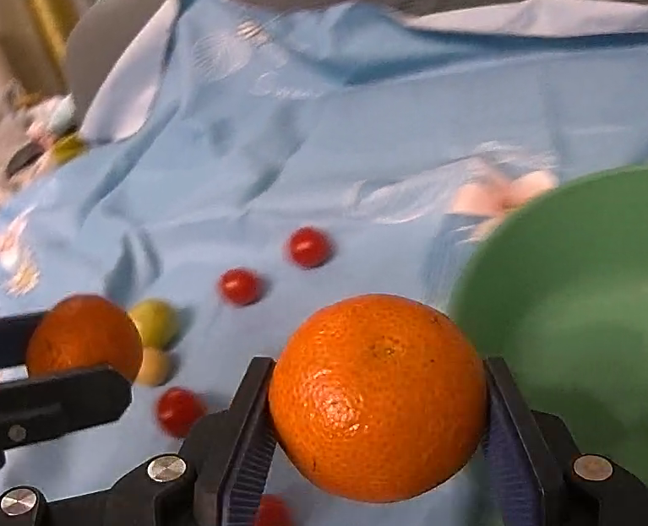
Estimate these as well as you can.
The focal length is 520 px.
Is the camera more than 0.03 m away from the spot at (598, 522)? yes
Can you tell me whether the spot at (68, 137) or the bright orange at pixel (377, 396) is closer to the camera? the bright orange at pixel (377, 396)
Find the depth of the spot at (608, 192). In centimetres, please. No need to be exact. 23 cm
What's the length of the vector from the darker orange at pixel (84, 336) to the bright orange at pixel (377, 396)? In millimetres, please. 95 mm
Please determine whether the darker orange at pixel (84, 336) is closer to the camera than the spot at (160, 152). yes
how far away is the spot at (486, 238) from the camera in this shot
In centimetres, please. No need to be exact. 22 cm
